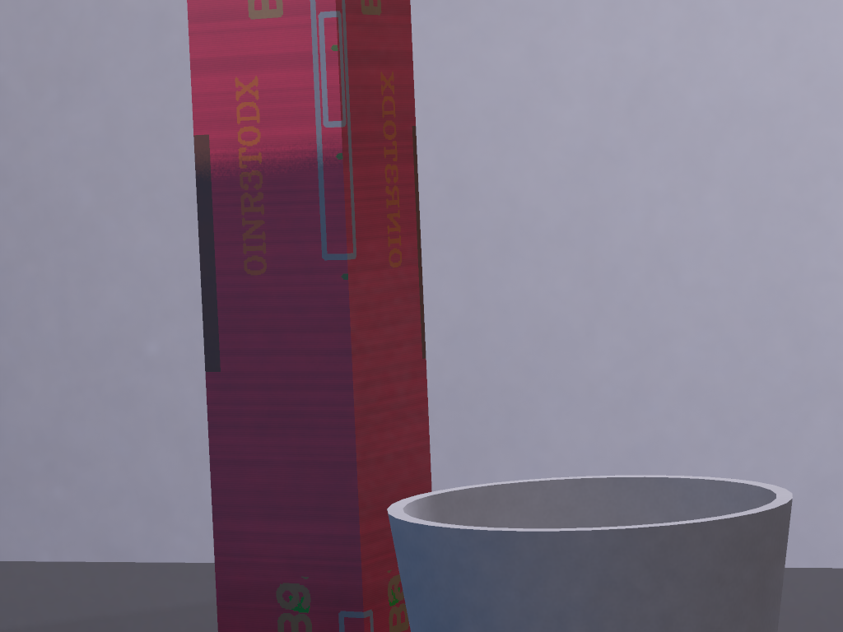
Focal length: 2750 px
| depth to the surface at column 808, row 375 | 3.02 meters. |
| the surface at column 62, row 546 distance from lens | 3.43 meters. |
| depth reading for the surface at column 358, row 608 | 0.70 meters. |
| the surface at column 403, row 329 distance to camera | 0.72 meters. |
